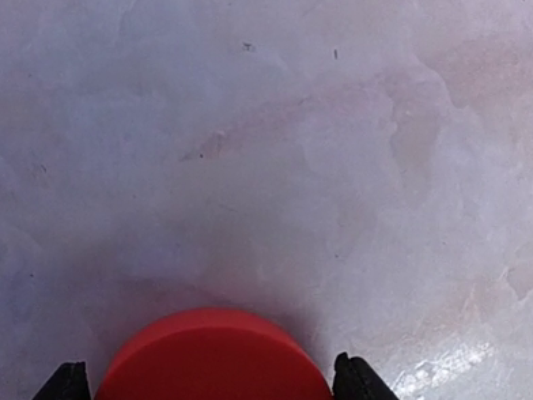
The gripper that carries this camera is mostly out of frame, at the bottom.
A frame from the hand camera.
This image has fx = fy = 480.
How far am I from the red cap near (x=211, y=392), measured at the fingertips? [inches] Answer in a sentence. Measured from the fingertips, the red cap near (x=211, y=392) is 0.5 inches away.
